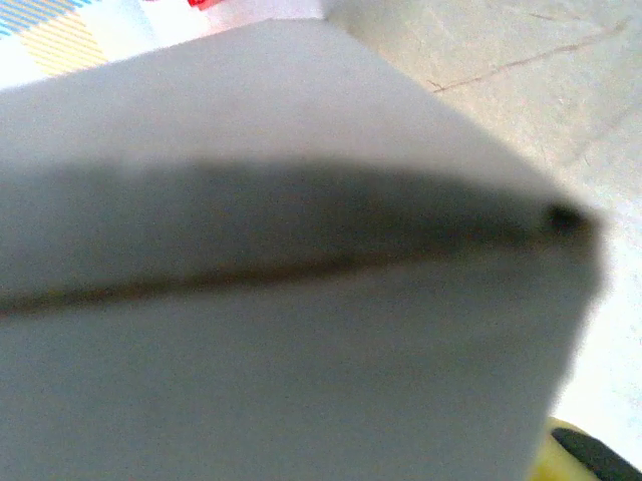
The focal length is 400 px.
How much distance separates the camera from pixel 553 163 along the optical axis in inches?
4.70

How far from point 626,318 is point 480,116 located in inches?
3.22

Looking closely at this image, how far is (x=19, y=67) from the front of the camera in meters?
0.539

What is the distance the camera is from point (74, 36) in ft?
1.817

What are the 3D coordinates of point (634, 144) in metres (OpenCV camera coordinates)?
(0.079, -0.024, 0.097)

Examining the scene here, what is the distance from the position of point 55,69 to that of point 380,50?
1.927ft

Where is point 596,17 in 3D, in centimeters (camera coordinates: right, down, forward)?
(6.4, -5.1, 8.9)

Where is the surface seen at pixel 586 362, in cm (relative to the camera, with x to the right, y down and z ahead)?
(10.9, 4.9, 15.7)

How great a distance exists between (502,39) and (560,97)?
0.076 feet

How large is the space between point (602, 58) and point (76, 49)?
665 mm

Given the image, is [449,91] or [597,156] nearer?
[597,156]

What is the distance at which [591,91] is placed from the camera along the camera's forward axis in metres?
0.098

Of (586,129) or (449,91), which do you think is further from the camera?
(449,91)

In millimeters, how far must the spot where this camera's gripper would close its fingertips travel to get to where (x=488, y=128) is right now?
102

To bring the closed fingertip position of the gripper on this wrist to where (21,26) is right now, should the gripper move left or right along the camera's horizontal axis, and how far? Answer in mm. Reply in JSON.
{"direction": "left", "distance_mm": 398}

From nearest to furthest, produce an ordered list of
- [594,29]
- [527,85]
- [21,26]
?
[594,29]
[527,85]
[21,26]

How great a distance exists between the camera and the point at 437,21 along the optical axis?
0.415 ft

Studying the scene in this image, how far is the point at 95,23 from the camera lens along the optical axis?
1.838 ft

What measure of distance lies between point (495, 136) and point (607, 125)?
1.44 inches

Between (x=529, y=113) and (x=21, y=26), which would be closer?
(x=529, y=113)

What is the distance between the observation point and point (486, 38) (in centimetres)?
11.5

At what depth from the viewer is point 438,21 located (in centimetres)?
12.6

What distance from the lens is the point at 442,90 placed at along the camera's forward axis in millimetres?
142

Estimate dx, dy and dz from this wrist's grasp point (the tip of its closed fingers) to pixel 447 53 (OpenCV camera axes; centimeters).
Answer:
(4.2, -9.8, 3.8)

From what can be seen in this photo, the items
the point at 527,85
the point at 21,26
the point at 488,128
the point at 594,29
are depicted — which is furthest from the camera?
the point at 21,26

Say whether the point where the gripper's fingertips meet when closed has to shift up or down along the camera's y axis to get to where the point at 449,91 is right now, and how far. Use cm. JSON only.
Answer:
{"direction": "up", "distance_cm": 8.9}

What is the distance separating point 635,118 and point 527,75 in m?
0.030
